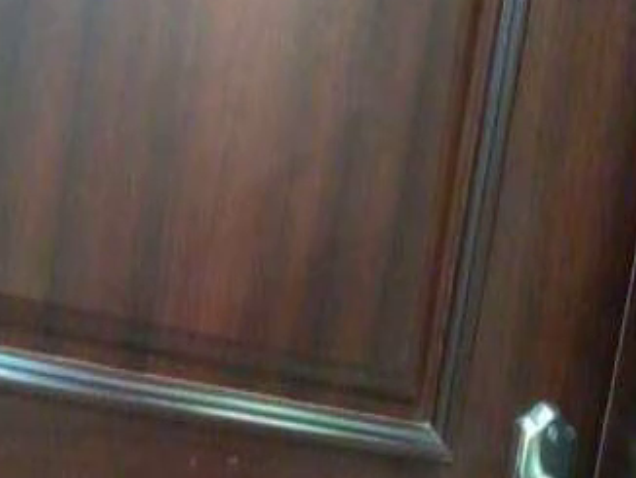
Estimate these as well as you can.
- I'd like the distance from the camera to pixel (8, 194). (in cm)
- 39.5cm
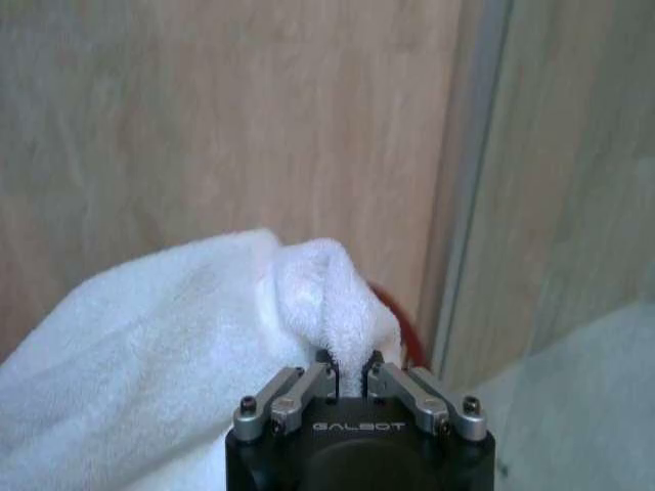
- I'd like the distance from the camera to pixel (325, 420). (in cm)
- 12.9cm
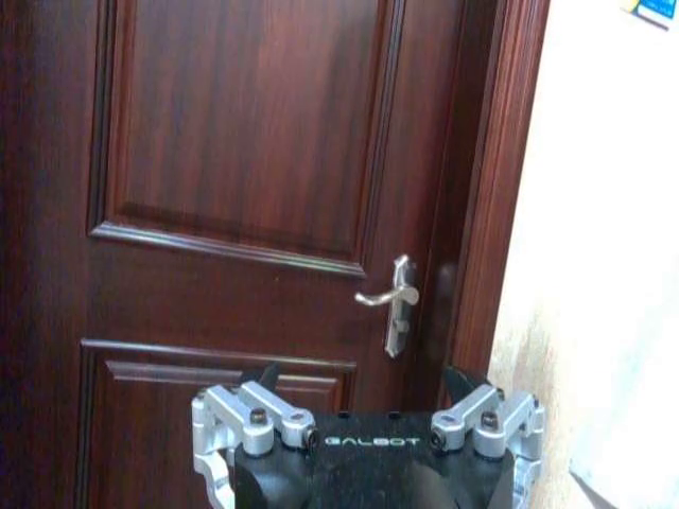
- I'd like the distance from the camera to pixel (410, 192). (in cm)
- 62.5cm
